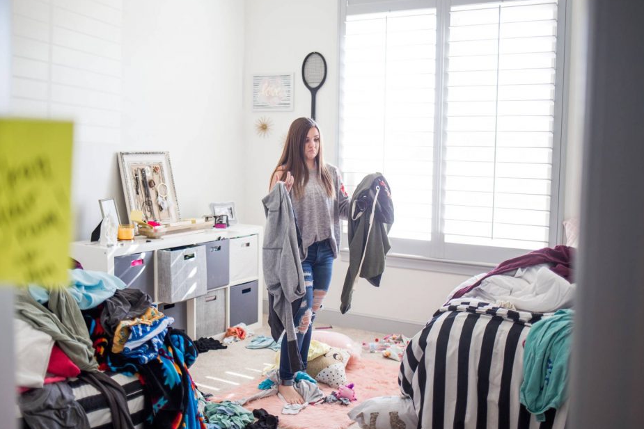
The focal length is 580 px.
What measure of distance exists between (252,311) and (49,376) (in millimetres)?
2457

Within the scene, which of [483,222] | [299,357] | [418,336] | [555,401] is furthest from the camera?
[483,222]

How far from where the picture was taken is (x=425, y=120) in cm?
422

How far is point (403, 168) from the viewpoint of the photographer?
4299 millimetres

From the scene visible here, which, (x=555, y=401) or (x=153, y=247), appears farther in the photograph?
(x=153, y=247)

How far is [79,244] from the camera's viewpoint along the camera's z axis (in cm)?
336

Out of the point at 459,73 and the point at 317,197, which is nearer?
the point at 317,197

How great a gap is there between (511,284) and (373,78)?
6.77ft

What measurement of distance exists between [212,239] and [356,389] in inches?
56.1

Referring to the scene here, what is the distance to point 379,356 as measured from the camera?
12.8ft

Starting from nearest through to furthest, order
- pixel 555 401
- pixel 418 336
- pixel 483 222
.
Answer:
pixel 555 401 → pixel 418 336 → pixel 483 222

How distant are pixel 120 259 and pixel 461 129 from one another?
2.45 metres

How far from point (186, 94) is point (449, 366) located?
9.90 ft

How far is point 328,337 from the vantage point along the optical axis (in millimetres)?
3837

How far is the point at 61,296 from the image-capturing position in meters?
2.18

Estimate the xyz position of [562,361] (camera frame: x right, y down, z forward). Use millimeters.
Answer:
(856, 524, 2087)

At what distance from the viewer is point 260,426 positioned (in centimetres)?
273

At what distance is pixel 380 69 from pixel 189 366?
2723mm

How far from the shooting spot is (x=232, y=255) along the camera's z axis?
4183 millimetres

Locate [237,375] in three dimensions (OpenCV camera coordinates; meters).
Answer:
(-0.51, 0.97, 3.49)

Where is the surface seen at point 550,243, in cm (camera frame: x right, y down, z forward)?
(153, 19, 390)

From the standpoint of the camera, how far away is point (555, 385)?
204 cm

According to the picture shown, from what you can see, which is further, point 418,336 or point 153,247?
point 153,247
